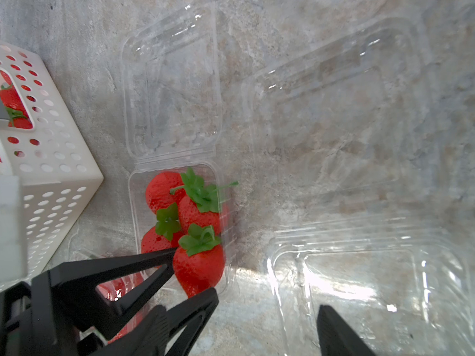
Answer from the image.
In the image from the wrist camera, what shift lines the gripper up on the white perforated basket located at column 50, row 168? Shift it 7.6 inches left and 0.5 inches up.
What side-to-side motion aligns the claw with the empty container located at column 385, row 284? Something like 3.7 inches right.
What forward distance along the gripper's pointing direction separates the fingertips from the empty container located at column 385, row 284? Still 1.7 inches.
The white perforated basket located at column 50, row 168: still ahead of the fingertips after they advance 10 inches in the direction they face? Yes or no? no
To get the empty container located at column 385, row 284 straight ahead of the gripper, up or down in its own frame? It's down in the gripper's frame.
